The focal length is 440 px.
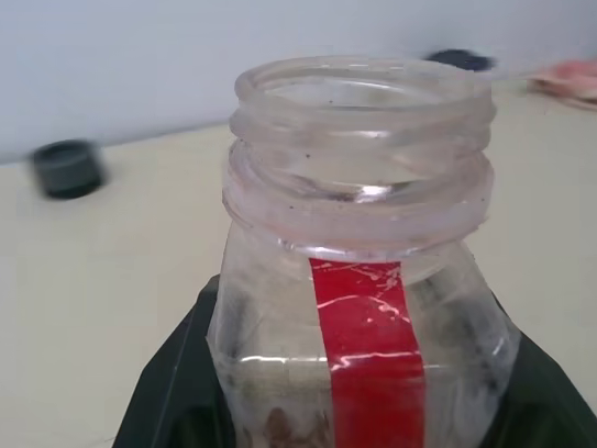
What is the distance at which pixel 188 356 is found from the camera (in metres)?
0.07

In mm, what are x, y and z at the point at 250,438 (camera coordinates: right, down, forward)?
(-7, 32, 63)

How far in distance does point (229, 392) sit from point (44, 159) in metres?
0.45

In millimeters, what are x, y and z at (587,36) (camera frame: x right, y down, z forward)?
(539, -350, 826)

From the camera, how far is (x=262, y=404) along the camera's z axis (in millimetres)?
60

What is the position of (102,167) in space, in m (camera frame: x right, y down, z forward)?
(-0.201, -0.058, 0.452)

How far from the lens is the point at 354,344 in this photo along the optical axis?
0.06 m

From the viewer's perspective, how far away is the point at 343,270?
7.0 centimetres

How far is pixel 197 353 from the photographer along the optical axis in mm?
66

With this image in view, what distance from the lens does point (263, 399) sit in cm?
6.0

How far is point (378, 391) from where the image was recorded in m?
0.06

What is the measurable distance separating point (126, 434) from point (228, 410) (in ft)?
0.04

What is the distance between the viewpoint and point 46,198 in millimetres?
435

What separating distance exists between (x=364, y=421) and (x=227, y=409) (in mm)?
19

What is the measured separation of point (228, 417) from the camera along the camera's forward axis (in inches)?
2.42
